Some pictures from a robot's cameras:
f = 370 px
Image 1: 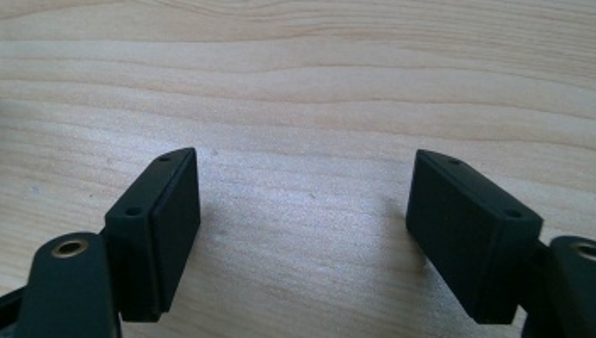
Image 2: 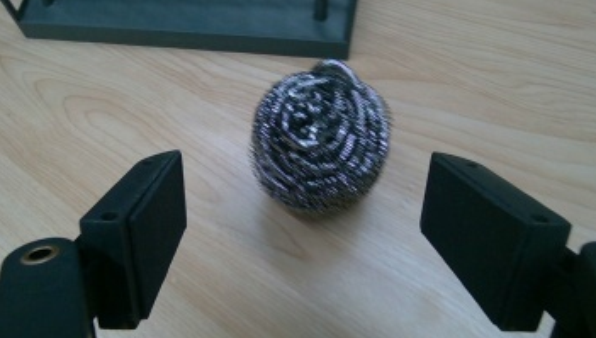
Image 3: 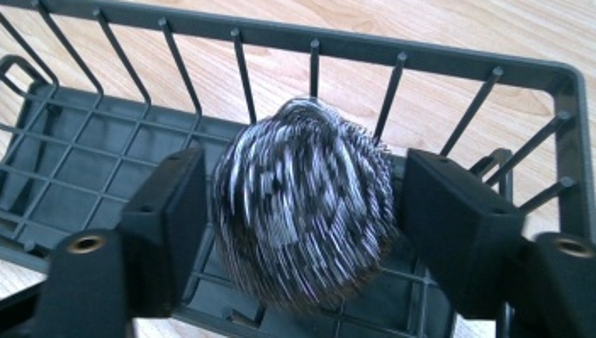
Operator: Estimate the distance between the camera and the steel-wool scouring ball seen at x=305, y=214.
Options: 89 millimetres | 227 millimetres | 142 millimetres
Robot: 89 millimetres
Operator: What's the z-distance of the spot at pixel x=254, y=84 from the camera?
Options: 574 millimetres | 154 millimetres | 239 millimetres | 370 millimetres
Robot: 239 millimetres
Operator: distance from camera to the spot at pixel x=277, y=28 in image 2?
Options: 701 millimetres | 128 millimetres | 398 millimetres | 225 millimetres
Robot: 225 millimetres
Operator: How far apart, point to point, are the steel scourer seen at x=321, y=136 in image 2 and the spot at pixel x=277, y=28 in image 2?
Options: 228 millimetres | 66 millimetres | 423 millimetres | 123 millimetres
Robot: 123 millimetres
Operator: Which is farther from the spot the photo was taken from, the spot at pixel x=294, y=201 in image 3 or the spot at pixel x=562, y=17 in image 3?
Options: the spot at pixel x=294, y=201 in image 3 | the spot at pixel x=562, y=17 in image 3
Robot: the spot at pixel x=562, y=17 in image 3
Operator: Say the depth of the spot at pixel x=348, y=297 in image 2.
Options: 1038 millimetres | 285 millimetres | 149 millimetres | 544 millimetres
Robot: 149 millimetres
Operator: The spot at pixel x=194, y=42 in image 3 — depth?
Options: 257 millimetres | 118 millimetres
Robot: 257 millimetres
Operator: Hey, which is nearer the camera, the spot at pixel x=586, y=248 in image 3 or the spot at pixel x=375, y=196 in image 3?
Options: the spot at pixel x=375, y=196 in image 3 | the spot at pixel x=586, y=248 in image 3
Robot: the spot at pixel x=586, y=248 in image 3
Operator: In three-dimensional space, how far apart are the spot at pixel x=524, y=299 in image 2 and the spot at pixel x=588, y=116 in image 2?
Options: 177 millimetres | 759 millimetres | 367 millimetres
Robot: 177 millimetres
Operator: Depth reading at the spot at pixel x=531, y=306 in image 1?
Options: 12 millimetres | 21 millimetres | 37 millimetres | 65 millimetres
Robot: 65 millimetres
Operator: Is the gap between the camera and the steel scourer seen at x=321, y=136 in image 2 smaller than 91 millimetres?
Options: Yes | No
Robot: No
